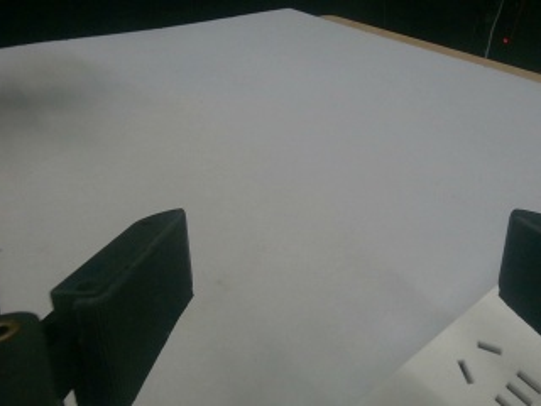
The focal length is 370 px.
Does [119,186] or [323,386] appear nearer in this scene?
[323,386]

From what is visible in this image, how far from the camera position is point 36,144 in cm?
29.7

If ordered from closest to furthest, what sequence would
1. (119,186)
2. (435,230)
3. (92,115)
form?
(435,230) < (119,186) < (92,115)

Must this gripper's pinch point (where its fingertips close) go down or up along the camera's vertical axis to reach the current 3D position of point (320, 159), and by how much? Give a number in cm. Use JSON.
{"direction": "up", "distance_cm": 3.8}

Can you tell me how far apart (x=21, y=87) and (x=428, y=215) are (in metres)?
0.405

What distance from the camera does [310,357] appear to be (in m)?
0.151

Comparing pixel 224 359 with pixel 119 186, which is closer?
pixel 224 359

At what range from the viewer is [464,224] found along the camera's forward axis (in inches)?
8.30

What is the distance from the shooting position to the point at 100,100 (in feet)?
1.184

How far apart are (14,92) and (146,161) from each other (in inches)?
8.11

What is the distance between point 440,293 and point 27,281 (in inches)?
7.94

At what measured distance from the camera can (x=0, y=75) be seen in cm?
41.5

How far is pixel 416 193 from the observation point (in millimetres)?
235

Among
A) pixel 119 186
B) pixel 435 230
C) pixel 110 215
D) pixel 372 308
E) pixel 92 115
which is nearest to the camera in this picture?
pixel 372 308

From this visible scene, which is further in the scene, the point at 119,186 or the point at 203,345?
the point at 119,186

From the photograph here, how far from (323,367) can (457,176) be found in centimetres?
17.3

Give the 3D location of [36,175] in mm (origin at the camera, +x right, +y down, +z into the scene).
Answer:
(-158, -19, 263)

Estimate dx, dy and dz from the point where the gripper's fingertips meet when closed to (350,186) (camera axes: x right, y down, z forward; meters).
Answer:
(0.035, -0.017, 0.132)

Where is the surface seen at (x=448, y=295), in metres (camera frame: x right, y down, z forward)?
(0.087, 0.045, 0.171)

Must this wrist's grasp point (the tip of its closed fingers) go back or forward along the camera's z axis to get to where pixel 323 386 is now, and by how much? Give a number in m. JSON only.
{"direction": "forward", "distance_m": 0.030}

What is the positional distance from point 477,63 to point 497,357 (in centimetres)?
44.7

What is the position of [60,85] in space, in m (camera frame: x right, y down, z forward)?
(-0.212, -0.119, 0.392)

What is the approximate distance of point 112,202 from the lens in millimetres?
238

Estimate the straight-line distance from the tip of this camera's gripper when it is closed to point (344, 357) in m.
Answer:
0.071

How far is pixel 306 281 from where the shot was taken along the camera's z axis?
0.182 metres

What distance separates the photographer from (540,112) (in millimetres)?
328

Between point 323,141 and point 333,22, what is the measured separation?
0.418m
